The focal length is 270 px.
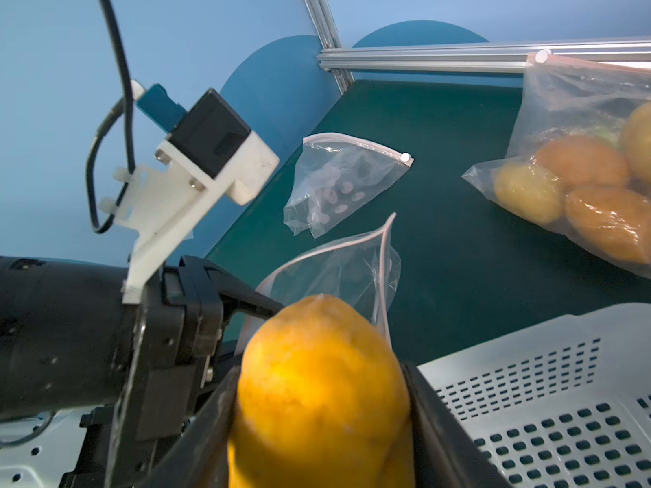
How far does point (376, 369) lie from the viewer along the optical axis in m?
0.082

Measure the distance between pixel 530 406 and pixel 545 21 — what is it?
1.580ft

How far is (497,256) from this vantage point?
366 millimetres

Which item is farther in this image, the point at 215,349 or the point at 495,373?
the point at 495,373

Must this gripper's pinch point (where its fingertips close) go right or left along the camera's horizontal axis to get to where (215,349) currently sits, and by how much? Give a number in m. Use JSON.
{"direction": "left", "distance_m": 0.051}

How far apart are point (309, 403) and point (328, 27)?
76.8 centimetres

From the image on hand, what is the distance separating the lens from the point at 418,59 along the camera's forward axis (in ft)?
1.721

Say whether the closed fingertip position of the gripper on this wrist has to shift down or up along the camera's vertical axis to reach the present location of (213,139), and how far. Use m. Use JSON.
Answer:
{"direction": "up", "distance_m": 0.093}

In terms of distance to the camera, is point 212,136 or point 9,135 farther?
point 9,135

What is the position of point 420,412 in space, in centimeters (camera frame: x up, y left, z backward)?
(-4.4, -2.6, -8.0)

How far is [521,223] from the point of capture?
0.373 meters

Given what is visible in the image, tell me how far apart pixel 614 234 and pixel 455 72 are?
1.290 ft

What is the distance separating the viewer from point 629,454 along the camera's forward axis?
0.245 metres

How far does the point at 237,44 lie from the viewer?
549mm

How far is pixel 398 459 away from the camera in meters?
0.078

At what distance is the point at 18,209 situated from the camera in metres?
0.432

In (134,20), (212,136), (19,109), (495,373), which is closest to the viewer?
(212,136)

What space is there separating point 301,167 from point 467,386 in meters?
0.460

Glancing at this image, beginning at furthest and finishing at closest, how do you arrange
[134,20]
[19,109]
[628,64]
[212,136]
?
[134,20] → [19,109] → [628,64] → [212,136]

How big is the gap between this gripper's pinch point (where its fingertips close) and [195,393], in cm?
6.9

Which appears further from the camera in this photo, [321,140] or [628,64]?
[321,140]

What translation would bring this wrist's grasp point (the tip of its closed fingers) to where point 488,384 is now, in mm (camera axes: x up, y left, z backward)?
(-68, -144, -152)

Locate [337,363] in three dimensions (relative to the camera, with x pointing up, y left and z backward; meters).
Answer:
(-0.031, -0.003, -0.079)

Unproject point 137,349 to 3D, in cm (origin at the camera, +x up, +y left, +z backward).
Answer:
(-4.2, 8.1, -11.6)

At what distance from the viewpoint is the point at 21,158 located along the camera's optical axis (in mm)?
412

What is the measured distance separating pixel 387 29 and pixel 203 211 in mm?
618

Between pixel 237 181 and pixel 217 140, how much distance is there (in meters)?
0.020
